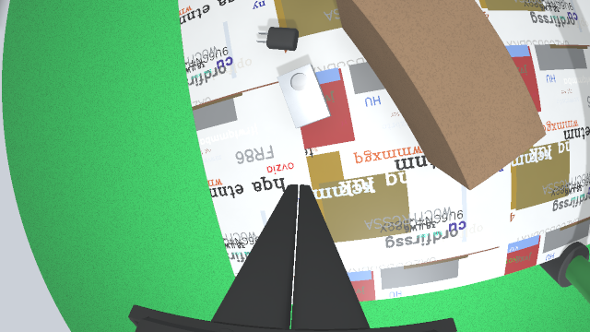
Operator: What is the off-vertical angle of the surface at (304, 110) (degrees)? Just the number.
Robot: 90
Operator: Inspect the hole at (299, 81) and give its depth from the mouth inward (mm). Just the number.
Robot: 7
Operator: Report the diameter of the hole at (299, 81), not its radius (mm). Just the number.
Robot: 25
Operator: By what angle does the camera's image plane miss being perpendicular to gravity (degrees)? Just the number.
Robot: 17
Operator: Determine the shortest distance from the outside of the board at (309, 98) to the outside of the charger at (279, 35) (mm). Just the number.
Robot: 28
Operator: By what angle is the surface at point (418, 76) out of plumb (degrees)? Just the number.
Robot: 90
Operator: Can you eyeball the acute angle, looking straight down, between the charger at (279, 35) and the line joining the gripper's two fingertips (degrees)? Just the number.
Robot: 8
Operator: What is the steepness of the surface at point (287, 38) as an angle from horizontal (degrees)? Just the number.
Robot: 1
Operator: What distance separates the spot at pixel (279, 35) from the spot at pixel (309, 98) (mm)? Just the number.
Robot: 97
